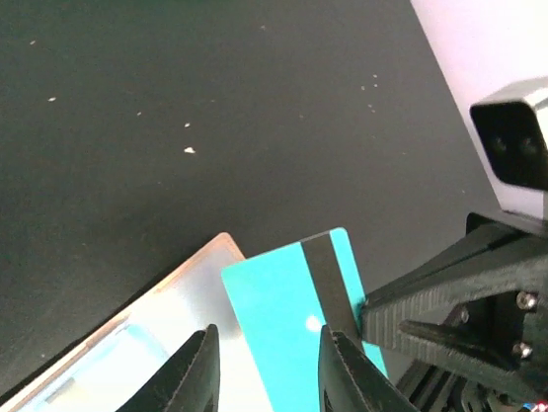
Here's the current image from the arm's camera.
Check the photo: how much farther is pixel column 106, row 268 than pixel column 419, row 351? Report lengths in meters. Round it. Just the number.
0.03

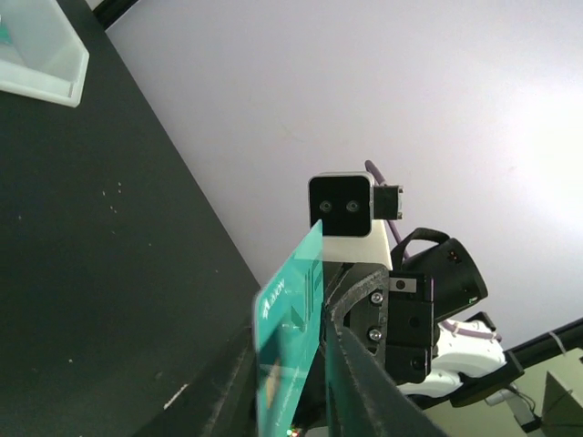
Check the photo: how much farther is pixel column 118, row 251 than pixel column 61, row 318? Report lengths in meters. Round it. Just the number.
0.10

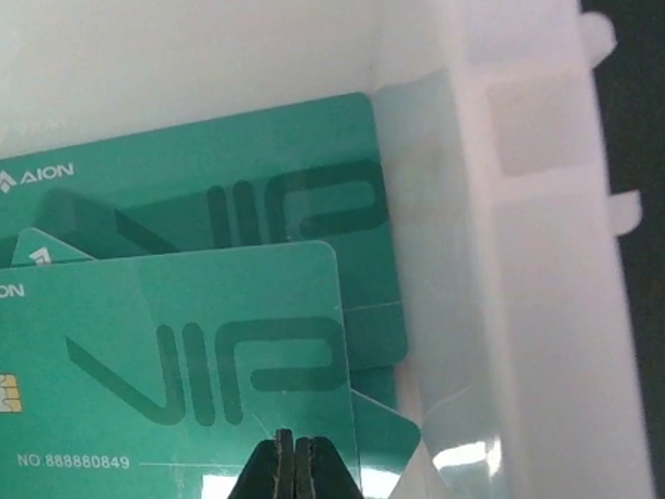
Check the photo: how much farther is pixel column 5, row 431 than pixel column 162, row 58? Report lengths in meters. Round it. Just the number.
0.03

